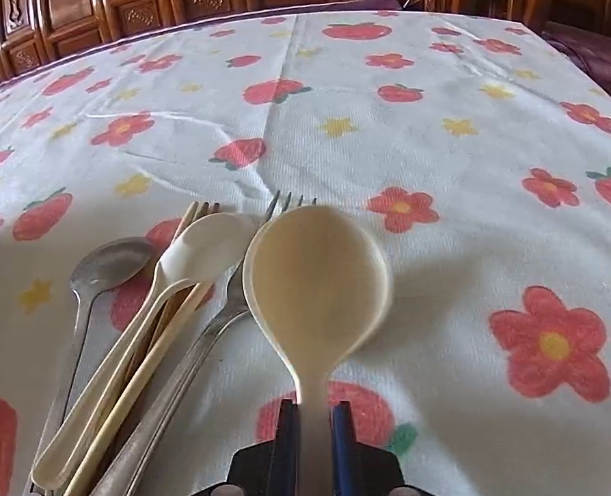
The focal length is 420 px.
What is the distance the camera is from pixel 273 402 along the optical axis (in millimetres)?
140

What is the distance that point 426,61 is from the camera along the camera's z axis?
358 millimetres

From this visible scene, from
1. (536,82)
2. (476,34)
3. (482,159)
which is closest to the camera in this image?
(482,159)

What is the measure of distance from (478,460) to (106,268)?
18.6cm

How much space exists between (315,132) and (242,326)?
152 millimetres

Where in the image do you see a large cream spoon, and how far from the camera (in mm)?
(317, 280), 150 mm

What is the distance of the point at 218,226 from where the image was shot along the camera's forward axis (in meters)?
0.19

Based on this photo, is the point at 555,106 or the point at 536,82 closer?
the point at 555,106

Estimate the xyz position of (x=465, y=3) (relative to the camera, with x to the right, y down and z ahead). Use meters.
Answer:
(0.245, -0.399, 0.556)

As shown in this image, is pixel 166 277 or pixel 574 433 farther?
pixel 166 277

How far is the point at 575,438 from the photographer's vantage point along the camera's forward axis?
0.377ft

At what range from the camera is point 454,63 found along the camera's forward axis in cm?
35.3

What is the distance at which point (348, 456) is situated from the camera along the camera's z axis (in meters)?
0.09

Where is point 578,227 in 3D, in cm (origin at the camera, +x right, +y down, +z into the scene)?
(14.3, -1.6, 18.9)

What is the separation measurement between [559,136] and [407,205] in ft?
0.49

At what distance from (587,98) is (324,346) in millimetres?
349

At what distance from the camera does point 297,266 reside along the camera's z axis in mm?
151

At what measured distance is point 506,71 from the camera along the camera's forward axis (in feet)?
1.13
